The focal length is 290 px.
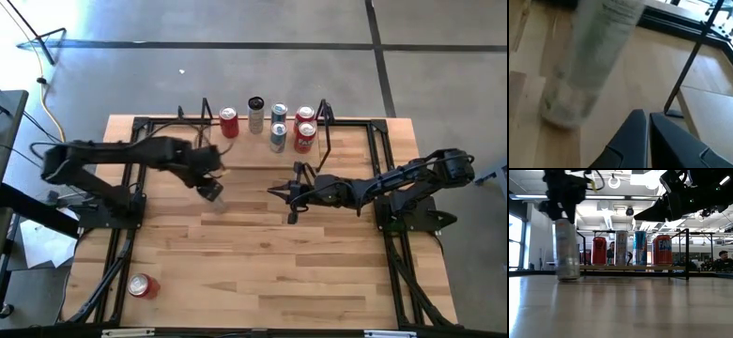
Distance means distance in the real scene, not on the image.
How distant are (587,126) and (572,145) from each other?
0.03 m

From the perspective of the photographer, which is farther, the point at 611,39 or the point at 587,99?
the point at 587,99

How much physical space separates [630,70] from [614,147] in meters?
0.38

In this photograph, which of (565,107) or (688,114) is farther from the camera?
(688,114)

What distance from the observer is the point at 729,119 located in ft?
1.18

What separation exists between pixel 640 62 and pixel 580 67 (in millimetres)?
224

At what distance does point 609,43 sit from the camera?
253 mm

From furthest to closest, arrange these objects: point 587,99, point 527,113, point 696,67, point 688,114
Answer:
point 696,67
point 688,114
point 527,113
point 587,99

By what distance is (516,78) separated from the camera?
13.79 inches

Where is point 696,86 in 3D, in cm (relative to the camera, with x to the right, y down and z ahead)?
(12.5, 0.4, 48.2)

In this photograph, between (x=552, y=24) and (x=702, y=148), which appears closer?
(x=702, y=148)

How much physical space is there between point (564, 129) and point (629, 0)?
15.6 centimetres

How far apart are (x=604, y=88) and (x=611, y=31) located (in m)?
0.16

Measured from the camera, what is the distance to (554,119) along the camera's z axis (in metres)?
0.30

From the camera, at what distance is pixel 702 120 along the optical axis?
33.8cm

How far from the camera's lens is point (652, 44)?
54.3 cm

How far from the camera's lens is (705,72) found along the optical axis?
530 mm

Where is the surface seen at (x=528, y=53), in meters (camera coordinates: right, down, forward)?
(-0.125, -0.041, 0.395)

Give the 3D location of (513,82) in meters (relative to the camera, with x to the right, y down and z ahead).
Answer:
(-0.126, -0.002, 0.343)

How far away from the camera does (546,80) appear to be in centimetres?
36.5

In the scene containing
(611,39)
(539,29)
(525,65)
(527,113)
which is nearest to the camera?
(611,39)

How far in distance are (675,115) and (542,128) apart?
18.2 centimetres

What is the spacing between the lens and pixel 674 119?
394 mm
